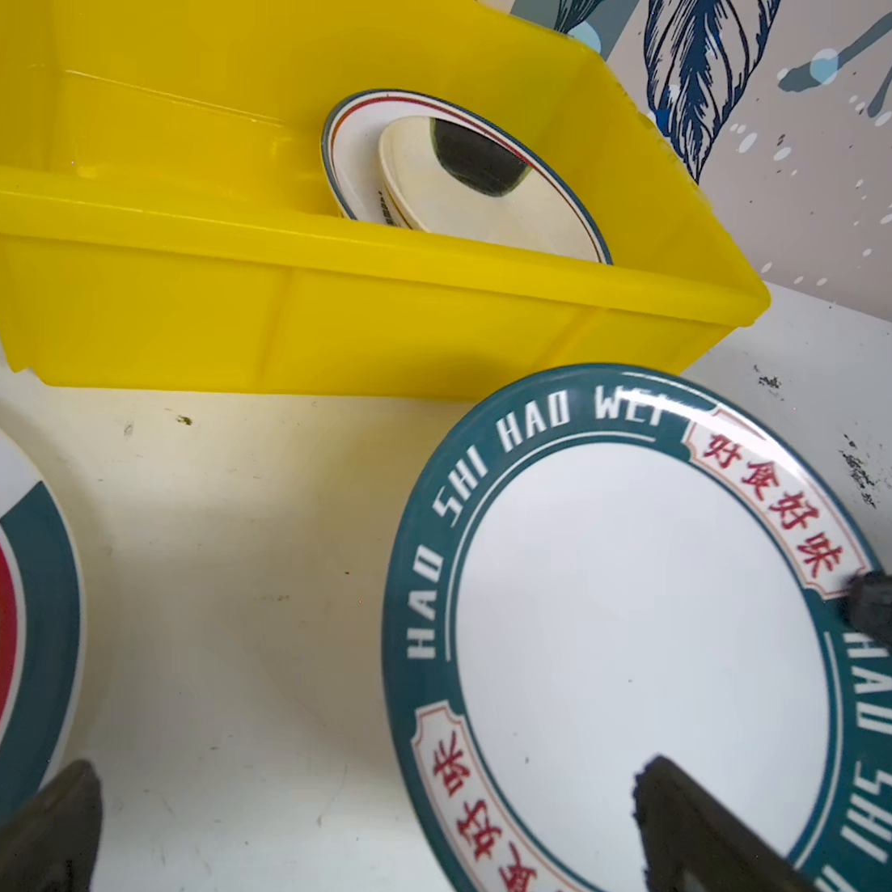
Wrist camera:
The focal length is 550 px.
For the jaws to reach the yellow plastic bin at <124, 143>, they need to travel 13.5 cm left, 10.6 cm up and 30.0 cm forward.
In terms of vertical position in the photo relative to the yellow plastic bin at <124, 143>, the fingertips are further down.
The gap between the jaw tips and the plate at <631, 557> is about 13.5 cm.
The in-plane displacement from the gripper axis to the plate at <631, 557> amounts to 9.4 cm right and 2.1 cm down.
